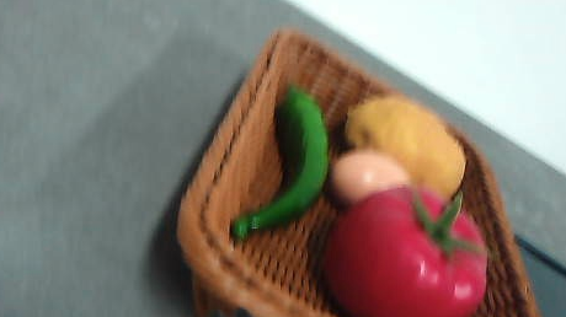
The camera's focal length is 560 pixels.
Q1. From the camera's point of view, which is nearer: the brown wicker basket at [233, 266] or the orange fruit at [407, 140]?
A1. The brown wicker basket.

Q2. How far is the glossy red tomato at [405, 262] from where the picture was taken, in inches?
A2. Roughly 10 in.

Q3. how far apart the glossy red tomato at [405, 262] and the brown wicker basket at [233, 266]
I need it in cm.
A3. Roughly 10 cm.

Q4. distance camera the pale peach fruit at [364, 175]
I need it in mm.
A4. Roughly 359 mm.

